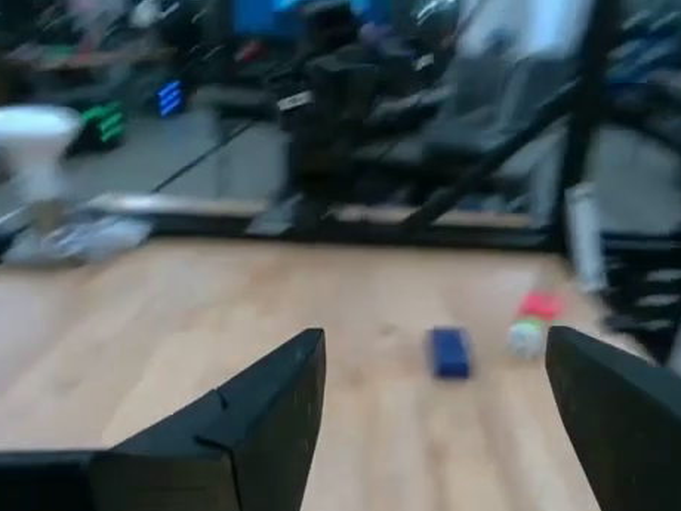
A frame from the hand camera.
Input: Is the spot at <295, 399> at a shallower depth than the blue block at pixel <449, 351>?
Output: yes
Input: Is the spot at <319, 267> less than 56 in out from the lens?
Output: yes
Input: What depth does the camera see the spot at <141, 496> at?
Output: The spot at <141, 496> sits about 4.4 cm away.
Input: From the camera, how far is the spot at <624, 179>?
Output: Looks like 387.5 cm.
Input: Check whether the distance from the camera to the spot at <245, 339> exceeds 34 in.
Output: no
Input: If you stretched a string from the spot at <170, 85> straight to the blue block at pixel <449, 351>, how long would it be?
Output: It comes to 557.8 cm.
